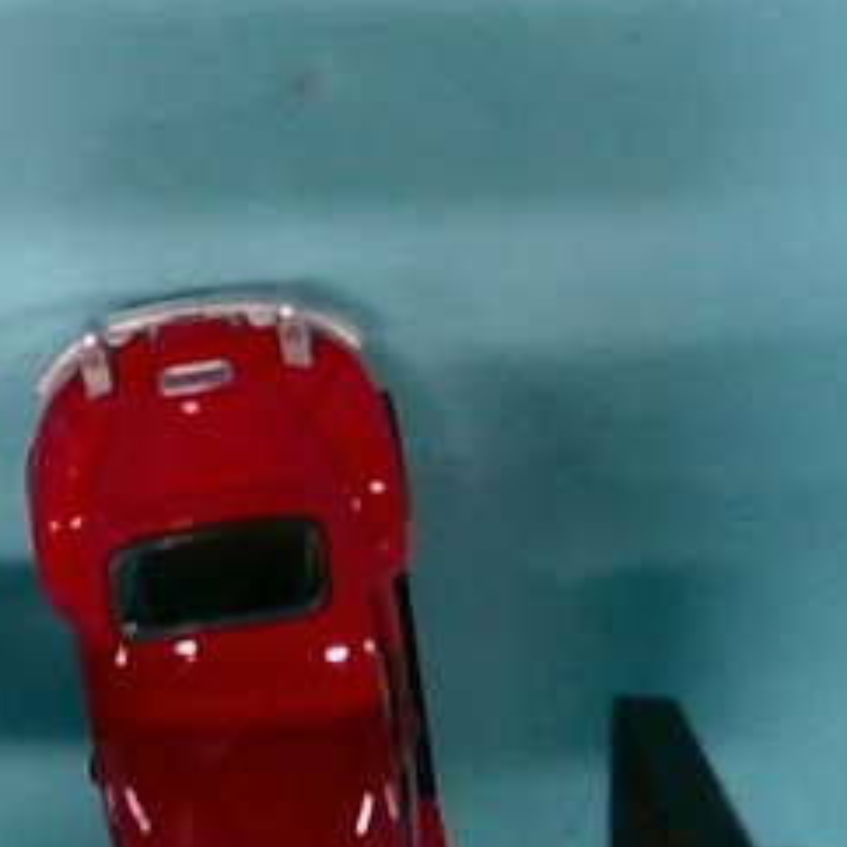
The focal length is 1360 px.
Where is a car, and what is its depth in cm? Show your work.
Pixel: (218, 488)
Edges: (86, 694), (419, 656)
Size in pixels = sqrt((419 - 86)^2 + (694 - 656)^2) = 335 px
Real size ≈ 3.9 cm
Depth = focal length * real size / size in pixels = 1360 * 3.9 / 335 = 15.8 cm
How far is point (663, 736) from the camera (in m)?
0.137
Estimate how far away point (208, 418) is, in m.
0.157
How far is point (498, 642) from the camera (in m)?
0.195
